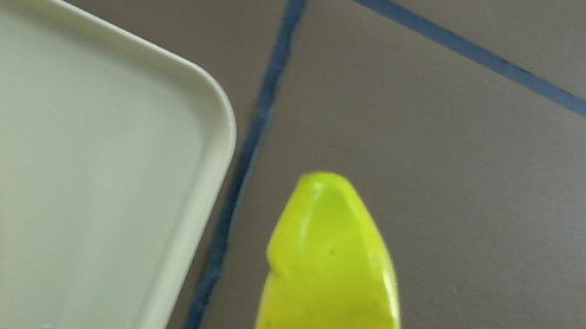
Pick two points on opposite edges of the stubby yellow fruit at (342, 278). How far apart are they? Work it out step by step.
Actual size ≈ 3.6 cm
Endpoints: (268, 278), (394, 278)
Size in the image = 394 − 268 = 126 px
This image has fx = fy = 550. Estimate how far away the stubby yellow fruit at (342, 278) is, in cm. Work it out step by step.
Depth = focal length × actual size ÷ size in the image = 550 × 3.6 ÷ 126 = 15.7 cm
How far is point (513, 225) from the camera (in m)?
0.329
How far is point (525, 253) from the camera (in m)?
0.331
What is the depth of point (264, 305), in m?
0.155
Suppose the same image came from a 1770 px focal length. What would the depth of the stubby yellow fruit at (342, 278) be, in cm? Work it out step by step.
Depth = focal length × actual size ÷ size in the image = 1770 × 3.6 ÷ 126 = 50.6 cm
